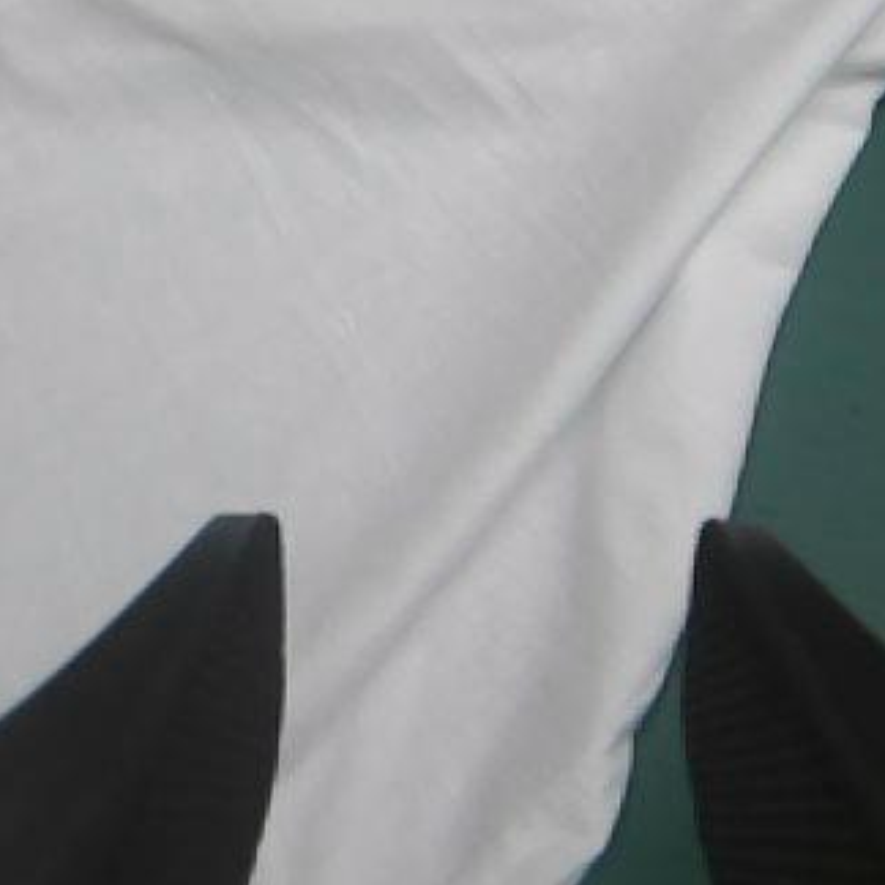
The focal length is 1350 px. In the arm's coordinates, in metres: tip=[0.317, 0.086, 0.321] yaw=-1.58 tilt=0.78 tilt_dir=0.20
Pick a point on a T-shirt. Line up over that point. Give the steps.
T-shirt: pixel (198, 211)
Spot straight below the gripper: (653, 757)
Error right in the image ≈ -0.133 m
Error up in the image ≈ 0.155 m
Image right, in the arm's axes = (cos(yaw), sin(yaw)) = (cos(-1.58), sin(-1.58)) = (-0.009, -1.000)
Image up, in the arm's axes = (-sin(yaw), cos(yaw)) = (1.000, -0.009)
Move = error right · image right + error up · image up = -0.133 · (-0.009, -1.000) + 0.155 · (1.000, -0.009) = (0.156, 0.132) m
Target = tip + move = (0.317, 0.086) + (0.156, 0.132) = (0.473, 0.218) m
Distance to move = √(0.156² + 0.132²) = 0.204 m
Already lined up (within 0.02 m)? 0.204 ≥ 0.02, so no
